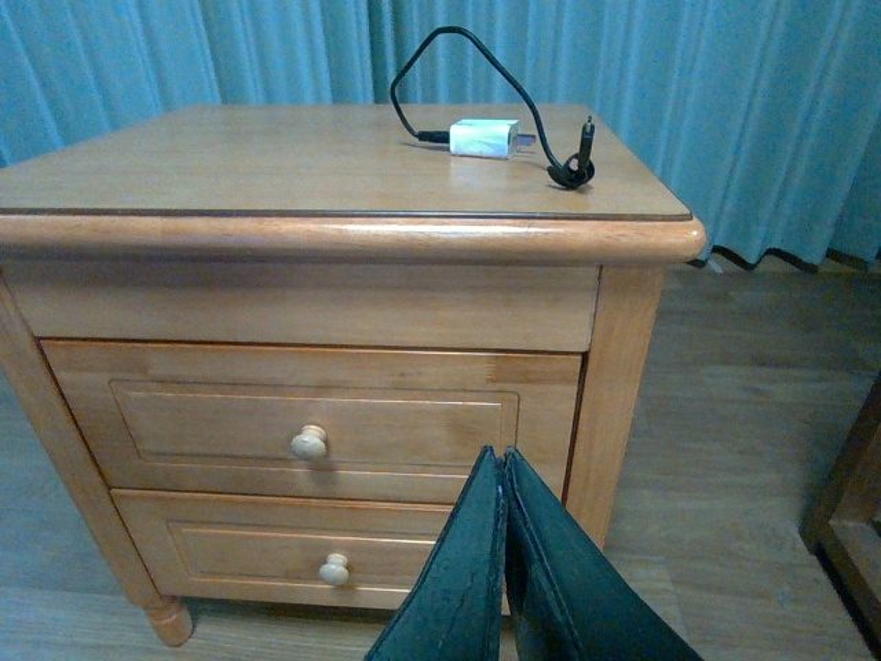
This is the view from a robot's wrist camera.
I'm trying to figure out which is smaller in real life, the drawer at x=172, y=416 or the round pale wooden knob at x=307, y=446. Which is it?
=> The round pale wooden knob.
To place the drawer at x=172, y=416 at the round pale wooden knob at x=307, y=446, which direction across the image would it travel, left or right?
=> Right.
